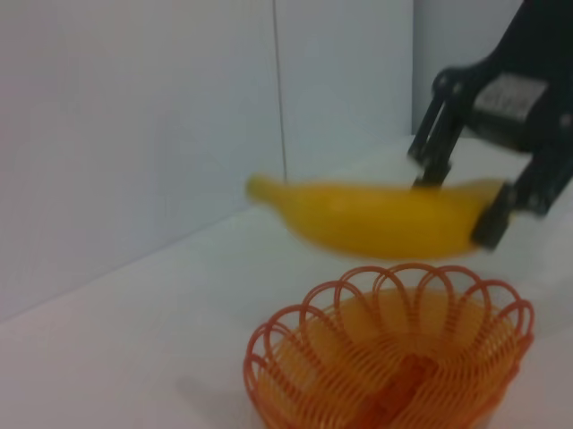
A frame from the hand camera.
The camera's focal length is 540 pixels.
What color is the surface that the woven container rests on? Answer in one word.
White

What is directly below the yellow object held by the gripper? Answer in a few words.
An orange basket

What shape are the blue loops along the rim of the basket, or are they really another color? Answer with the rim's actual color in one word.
Orange

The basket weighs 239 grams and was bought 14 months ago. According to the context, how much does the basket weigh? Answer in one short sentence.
The basket weighs 239 grams.

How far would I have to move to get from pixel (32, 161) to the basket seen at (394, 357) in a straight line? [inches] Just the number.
11.6

